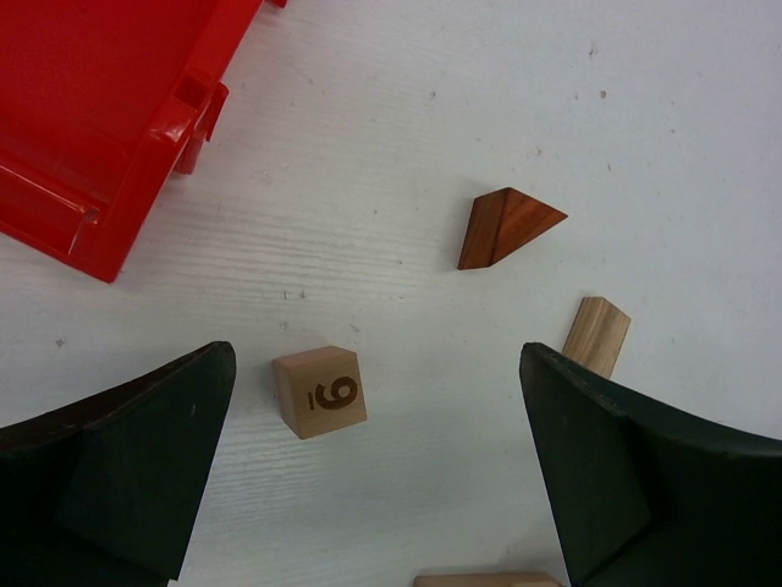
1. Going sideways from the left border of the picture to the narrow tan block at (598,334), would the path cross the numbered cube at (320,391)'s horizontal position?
Yes
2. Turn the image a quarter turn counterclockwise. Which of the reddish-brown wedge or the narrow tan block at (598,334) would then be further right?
The narrow tan block
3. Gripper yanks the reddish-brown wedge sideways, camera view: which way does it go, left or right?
Left
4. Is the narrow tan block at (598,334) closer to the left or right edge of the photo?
Right
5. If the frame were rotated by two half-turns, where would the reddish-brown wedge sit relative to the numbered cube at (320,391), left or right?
Right
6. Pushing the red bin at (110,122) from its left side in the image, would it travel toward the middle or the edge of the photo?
The middle
